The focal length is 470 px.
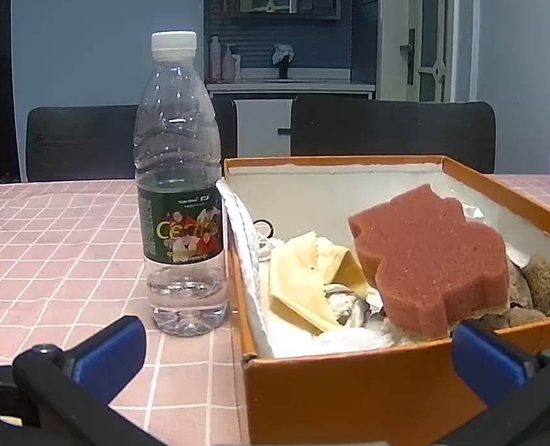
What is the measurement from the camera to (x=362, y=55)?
2.382 meters

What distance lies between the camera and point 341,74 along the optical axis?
264.4 centimetres

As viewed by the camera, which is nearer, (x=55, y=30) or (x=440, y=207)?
(x=440, y=207)

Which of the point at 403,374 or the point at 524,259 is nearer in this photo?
the point at 403,374

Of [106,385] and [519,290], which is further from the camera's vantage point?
[519,290]

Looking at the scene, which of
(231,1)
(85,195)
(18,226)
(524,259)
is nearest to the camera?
(524,259)

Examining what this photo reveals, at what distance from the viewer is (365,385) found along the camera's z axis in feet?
0.508

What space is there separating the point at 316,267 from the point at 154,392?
0.144 m

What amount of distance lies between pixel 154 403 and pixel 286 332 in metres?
0.100

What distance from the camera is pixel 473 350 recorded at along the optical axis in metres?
0.113

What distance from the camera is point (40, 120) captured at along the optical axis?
33.01 inches

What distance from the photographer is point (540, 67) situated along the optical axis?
37.34 inches

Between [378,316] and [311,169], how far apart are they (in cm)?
19.1

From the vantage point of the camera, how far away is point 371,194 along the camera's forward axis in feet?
1.473

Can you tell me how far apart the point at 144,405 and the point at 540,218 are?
296 millimetres

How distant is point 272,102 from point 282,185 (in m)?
1.821

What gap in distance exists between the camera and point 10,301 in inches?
15.97

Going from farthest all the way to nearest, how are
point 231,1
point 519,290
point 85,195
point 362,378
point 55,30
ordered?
1. point 231,1
2. point 55,30
3. point 85,195
4. point 519,290
5. point 362,378

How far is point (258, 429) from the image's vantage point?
0.517ft

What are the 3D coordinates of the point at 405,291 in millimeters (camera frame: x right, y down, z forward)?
(69, 37, 247)

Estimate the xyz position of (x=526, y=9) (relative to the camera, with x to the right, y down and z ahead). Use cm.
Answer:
(60.6, -52.1, 96.8)

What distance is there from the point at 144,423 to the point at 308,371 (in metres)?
0.170

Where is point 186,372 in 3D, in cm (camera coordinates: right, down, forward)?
(-6.3, 10.5, 32.2)
